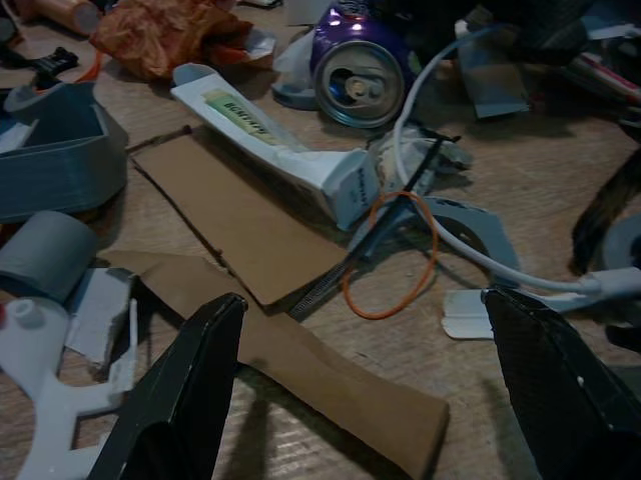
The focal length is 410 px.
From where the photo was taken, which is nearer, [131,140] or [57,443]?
[57,443]

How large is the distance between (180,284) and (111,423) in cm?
5.0

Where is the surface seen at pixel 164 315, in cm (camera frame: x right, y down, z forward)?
(-6.3, 2.9, 15.9)

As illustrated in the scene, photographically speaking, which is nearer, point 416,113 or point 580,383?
point 580,383

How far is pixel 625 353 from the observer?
0.455 ft

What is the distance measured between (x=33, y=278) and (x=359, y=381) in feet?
0.398

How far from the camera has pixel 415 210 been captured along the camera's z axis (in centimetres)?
17.0

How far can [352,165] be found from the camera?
0.168 metres

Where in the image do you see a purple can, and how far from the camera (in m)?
[355, 75], 0.224 m

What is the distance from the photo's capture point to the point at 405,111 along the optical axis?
20.5 centimetres

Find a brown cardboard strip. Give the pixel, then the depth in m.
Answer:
(301, 351), 0.135 m

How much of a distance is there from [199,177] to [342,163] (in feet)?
0.275

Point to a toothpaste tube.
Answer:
(270, 141)

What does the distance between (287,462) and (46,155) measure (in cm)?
14.9

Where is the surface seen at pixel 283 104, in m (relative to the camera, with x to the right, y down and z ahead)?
(-0.028, -0.090, 0.269)

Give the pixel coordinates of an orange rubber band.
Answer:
(390,260)

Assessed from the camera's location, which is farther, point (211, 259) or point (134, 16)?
point (134, 16)

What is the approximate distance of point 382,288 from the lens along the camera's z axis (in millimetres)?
165

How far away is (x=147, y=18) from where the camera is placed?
0.286 m

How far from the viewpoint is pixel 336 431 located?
0.412 ft

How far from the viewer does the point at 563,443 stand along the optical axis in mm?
73
